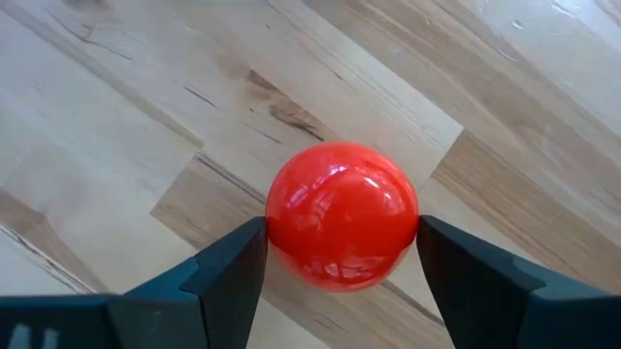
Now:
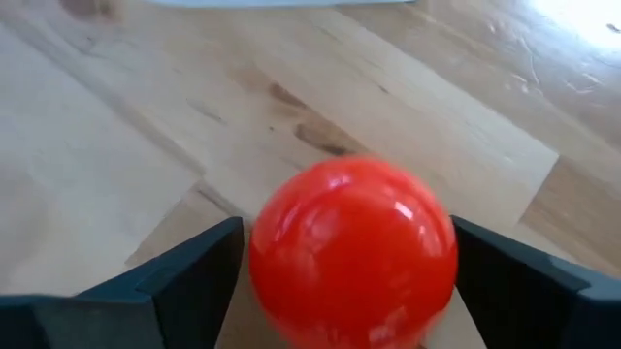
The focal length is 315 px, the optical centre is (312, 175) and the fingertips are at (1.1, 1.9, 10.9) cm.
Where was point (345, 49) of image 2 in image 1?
[307, 39]
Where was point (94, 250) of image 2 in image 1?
[124, 204]
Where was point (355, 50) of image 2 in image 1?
[315, 40]
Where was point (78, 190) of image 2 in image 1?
[102, 160]
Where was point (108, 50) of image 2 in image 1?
[105, 39]
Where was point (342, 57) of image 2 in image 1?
[304, 46]
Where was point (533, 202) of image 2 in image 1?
[440, 163]
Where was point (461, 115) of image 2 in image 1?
[396, 98]
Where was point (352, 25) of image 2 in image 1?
[312, 16]
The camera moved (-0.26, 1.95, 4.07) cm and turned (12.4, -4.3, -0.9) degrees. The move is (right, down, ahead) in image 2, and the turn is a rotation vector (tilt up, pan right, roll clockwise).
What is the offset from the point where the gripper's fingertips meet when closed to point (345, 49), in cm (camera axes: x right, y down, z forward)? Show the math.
Match in image 1: (307, 39)
Lens distortion: small
Without the rotation = (307, 39) rotated by (-12.4, 4.3, 0.9) degrees = (332, 114)
Shift in y = 114 − 49 = 65 px
Pixels from centre = 114 − 175 = -61 px
Depth = (focal length × move down − pixels from centre × move ahead) / shift = (315 × 1.95 − (-61) × 4.07) / 65 = (614.25 − (-248.27)) / 65 = 862.52 / 65 = 13.3 cm
Right of the camera = (x − centre x) × depth / focal length = (345 − 312) × 13.3 / 315 = 1.4 cm
Down from the camera = (y − centre y) × depth / focal length = (49 − 175) × 13.3 / 315 = -5.3 cm
From the fingertips = (right, down, depth) − fingertips = (1.4, -5.3, 13.3) − (1.1, 1.9, 10.9) = (0.3, -7.2, 2.4) cm
Between the fingers? no
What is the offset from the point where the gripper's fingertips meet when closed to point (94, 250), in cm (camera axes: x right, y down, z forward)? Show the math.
Match in image 1: (124, 204)
Lens distortion: small
Without the rotation = (124, 204) rotated by (-12.4, 4.3, 0.9) degrees = (147, 270)
Shift in x = 147 − 94 = 53 px
Pixels from centre = 147 − 312 = -165 px
Depth = (focal length × move right − pixels from centre × move ahead) / shift = (315 × (-0.26) − (-165) × 4.07) / 53 = (-81.9 − (-671.55)) / 53 = 589.65 / 53 = 11.1 cm
Right of the camera = (x − centre x) × depth / focal length = (94 − 312) × 11.1 / 315 = -7.7 cm
Down from the camera = (y − centre y) × depth / focal length = (250 − 175) × 11.1 / 315 = 2.6 cm
From the fingertips = (right, down, depth) − fingertips = (-7.7, 2.6, 11.1) − (1.1, 1.9, 10.9) = (-8.8, 0.7, 0.2) cm
Between the fingers? no
